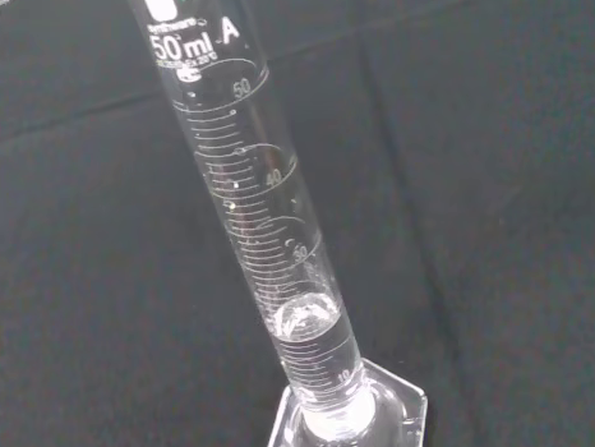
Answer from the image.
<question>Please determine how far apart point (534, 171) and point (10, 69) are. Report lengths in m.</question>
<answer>0.460 metres</answer>
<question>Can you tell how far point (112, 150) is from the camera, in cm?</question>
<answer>50.5 centimetres</answer>
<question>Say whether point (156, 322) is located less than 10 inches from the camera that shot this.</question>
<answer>no</answer>
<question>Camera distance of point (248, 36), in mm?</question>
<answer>187 millimetres</answer>
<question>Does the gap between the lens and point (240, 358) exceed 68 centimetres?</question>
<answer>no</answer>
